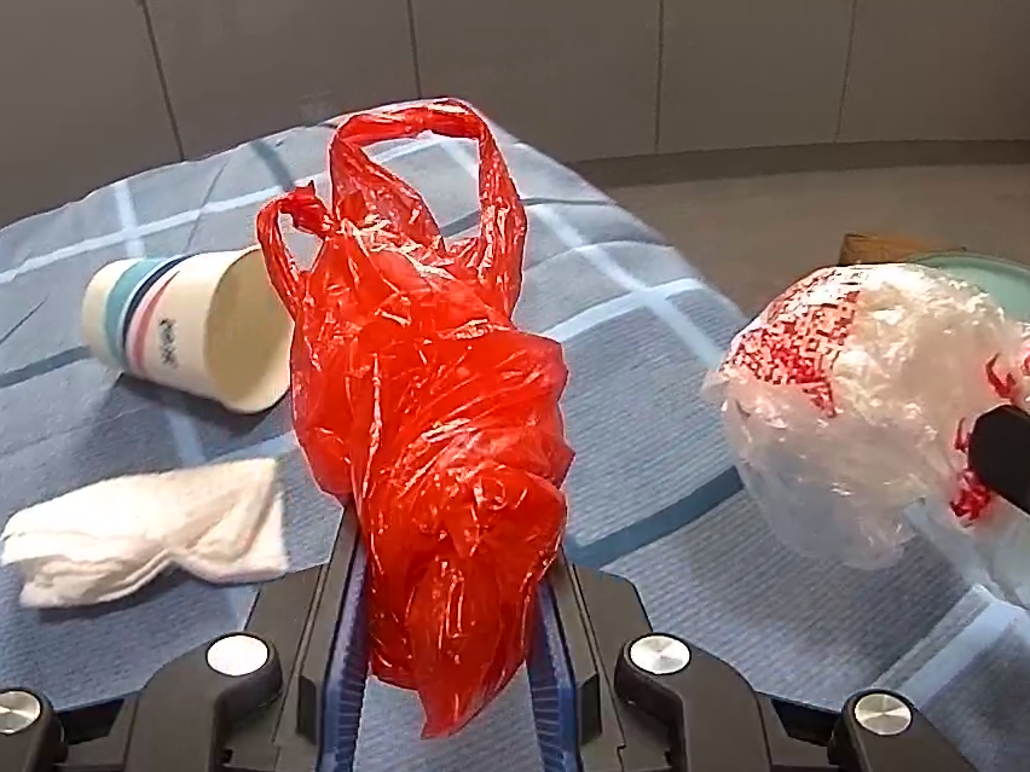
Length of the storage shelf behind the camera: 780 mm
> Could you work out the distance between the white tissue at (151,537) and the paper cup at (187,331)? (Unit: cm) Round it.
8 centimetres
> From where this photo was taken, how far away is the crumpled red plastic bag at (429,422)? (Unit: cm) Round it.
11 centimetres
> need width of the crumpled red plastic bag at (429,422)
(Unit: cm) Round it.
5 centimetres
> Which is at a greater distance from the camera, the paper cup at (187,331) or the white tissue at (151,537)?
the paper cup
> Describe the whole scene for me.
A red plastic bag sits between the jaws of a black gripper, above a blue checked cloth. A striped paper cup lies on its side to the left with a folded white tissue in front of it. On the right is a clear plastic bag with red printing, with a black object at the edge of the frame.
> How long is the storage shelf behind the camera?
780 mm
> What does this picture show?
A gripper's view of a red plastic bag between its jaws, with a tipped paper cup, a white tissue and a clear plastic bag around it on a blue checked cloth.
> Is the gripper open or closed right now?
Open, around the red bag
